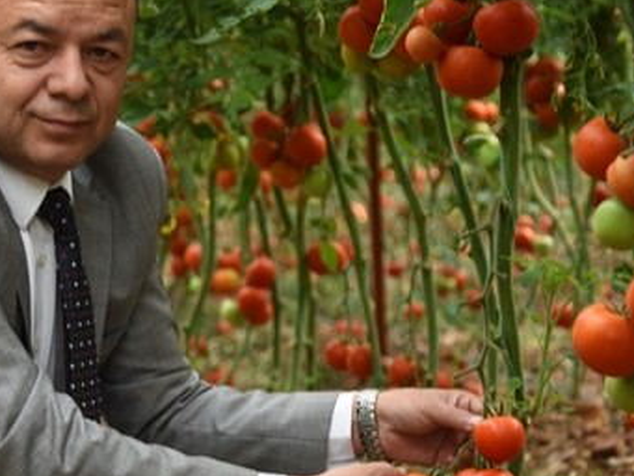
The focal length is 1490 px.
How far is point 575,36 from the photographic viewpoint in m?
2.05

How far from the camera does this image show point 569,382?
155 inches

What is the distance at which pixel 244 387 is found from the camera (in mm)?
3914

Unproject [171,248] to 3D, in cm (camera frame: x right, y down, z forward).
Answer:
(-34, 2, 350)

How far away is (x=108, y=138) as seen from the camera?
202cm

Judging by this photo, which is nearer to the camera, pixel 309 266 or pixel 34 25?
pixel 34 25

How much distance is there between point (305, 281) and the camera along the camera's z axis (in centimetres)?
292

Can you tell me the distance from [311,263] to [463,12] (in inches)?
55.8

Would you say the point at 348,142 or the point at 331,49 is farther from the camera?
the point at 348,142

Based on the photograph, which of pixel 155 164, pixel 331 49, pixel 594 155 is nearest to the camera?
pixel 594 155

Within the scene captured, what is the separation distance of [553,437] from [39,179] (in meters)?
2.00

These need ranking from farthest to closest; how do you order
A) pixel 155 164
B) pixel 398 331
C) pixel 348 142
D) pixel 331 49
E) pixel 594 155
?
pixel 398 331, pixel 348 142, pixel 331 49, pixel 155 164, pixel 594 155

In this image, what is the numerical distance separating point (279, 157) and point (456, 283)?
1.33 m

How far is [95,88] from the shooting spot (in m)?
1.78

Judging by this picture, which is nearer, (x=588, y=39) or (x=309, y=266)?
(x=588, y=39)

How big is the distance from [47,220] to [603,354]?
0.85 meters

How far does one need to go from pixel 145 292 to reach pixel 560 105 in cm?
65

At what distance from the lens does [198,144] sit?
302 centimetres

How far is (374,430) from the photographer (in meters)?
1.95

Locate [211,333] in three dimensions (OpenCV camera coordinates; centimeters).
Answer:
(-31, 28, 437)

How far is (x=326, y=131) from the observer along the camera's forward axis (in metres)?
2.57

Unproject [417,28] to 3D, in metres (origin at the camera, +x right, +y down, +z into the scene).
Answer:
(0.11, -0.23, 1.61)

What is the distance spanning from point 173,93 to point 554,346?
2272mm
